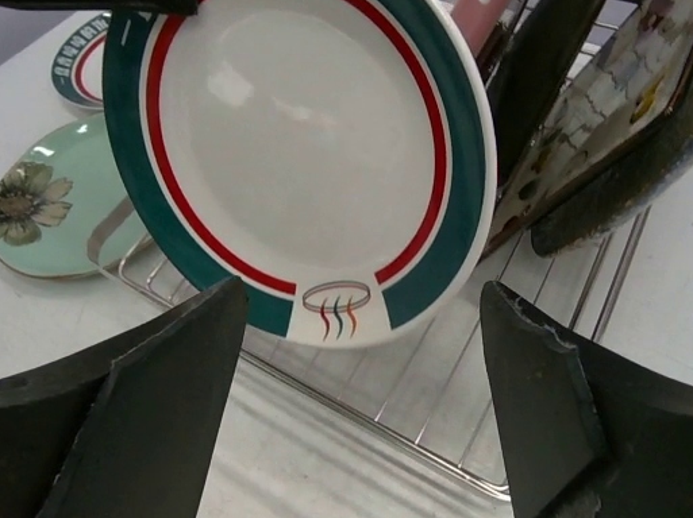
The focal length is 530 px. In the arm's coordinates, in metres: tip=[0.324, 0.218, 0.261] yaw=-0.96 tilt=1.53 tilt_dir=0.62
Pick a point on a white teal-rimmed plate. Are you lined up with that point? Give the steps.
White teal-rimmed plate: pixel (300, 126)
Where the gripper would land if lowered vertically: (413, 481)
Offset right in the image ≈ -0.037 m
Offset up in the image ≈ 0.113 m
Image right, in the arm's axes = (cos(yaw), sin(yaw)) = (cos(-0.96), sin(-0.96)) = (0.574, -0.819)
Image up, in the arm's axes = (-sin(yaw), cos(yaw)) = (0.819, 0.574)
Move = offset right × image right + offset up × image up = -0.037 × (0.574, -0.819) + 0.113 × (0.819, 0.574) = (0.071, 0.095) m
New position = tip + move = (0.324, 0.218) + (0.071, 0.095) = (0.395, 0.313) m
Distance to move = √(0.071² + 0.095²) = 0.119 m
Lined up (within 0.02 m)? 0.119 ≥ 0.02, so no
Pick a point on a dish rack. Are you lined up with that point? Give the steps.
Dish rack: pixel (415, 391)
Where the gripper would land if lowered vertically: (413, 481)
Offset right in the image ≈ 0.003 m
Offset up in the image ≈ 0.059 m
Image right, in the arm's axes = (cos(yaw), sin(yaw)) = (cos(-0.96), sin(-0.96)) = (0.574, -0.819)
Image up, in the arm's axes = (-sin(yaw), cos(yaw)) = (0.819, 0.574)
Move = offset right × image right + offset up × image up = 0.003 × (0.574, -0.819) + 0.059 × (0.819, 0.574) = (0.050, 0.031) m
New position = tip + move = (0.324, 0.218) + (0.050, 0.031) = (0.374, 0.249) m
Distance to move = √(0.050² + 0.031²) = 0.059 m
Lined up (within 0.02 m)? 0.059 ≥ 0.02, so no
